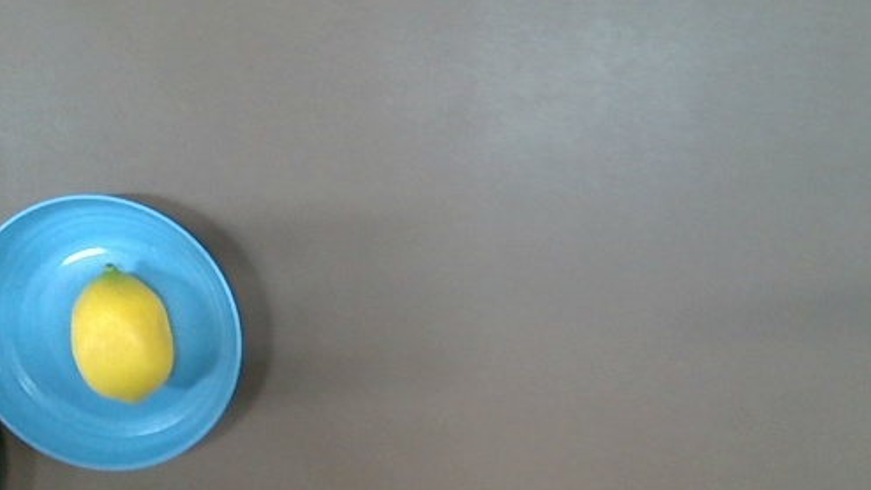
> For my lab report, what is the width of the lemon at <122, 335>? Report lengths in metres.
Approximately 0.060 metres.
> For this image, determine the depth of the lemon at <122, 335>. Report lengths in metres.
The camera is 0.421 metres from the lemon at <122, 335>.
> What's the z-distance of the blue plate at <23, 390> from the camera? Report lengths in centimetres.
It's 47.7 centimetres away.
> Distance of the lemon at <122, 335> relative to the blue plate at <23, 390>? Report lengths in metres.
0.117 metres or so.
